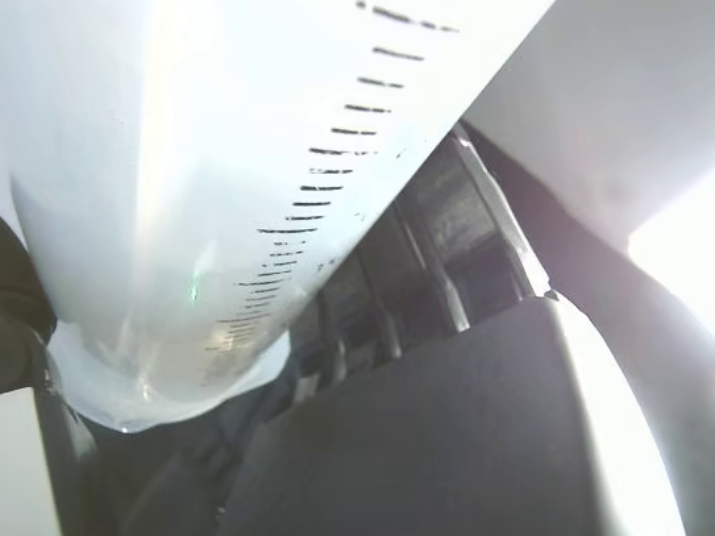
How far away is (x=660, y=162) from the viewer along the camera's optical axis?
1.412ft

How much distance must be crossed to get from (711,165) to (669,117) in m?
0.062

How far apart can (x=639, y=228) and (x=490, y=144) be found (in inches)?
7.34

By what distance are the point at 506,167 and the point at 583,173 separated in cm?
8.1

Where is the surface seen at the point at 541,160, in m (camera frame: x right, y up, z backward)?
(0.204, 0.119, -0.477)

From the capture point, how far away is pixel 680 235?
0.452m

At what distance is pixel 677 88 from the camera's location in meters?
0.394

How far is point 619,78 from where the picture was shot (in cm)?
41.3

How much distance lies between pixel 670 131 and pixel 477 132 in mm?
184

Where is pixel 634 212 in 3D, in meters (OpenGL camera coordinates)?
(0.299, 0.060, -0.464)

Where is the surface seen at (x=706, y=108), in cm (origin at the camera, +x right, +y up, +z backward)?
(31.9, 14.6, -39.0)

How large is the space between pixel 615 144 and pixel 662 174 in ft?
0.185

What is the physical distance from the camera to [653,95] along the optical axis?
40.7 cm

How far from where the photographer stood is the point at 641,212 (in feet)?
1.508

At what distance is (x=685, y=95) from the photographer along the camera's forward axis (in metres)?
0.393

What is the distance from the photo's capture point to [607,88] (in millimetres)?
423

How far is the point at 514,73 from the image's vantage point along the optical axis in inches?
17.72
